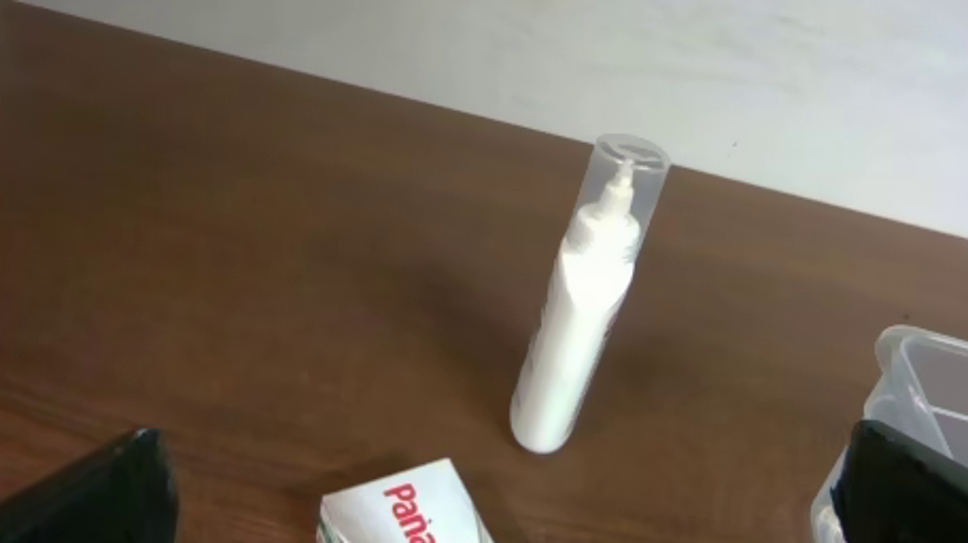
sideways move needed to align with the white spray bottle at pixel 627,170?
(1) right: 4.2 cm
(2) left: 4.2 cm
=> (1) right: 4.2 cm
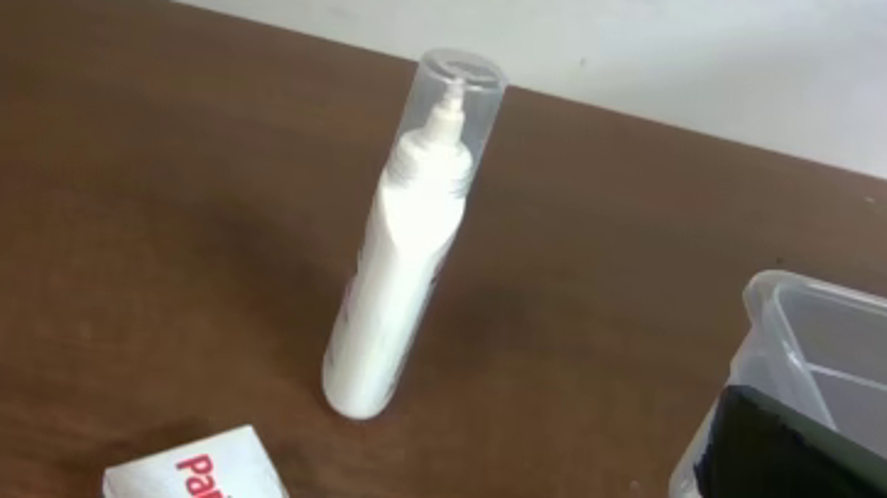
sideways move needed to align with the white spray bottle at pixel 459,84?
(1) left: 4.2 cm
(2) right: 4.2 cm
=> (2) right: 4.2 cm
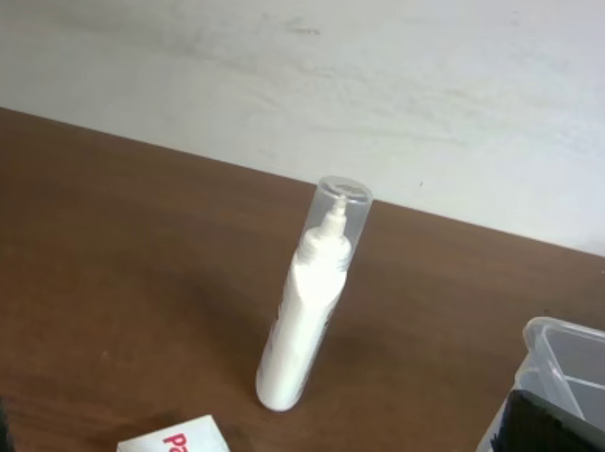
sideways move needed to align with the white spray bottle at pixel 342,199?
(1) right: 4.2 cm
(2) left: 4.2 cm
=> (1) right: 4.2 cm
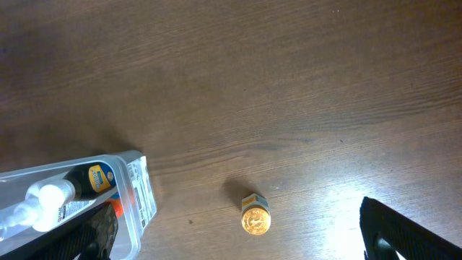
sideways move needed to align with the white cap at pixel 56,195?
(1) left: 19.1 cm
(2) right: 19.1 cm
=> (1) left: 19.1 cm
